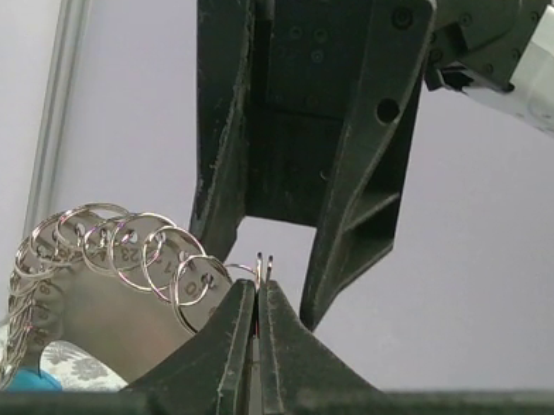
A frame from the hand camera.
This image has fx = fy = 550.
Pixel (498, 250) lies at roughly 29 inches from the camera.
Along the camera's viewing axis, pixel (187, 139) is 33 inches out.
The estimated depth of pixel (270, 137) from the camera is 9 inches.
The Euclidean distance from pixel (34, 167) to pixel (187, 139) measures 10 inches.
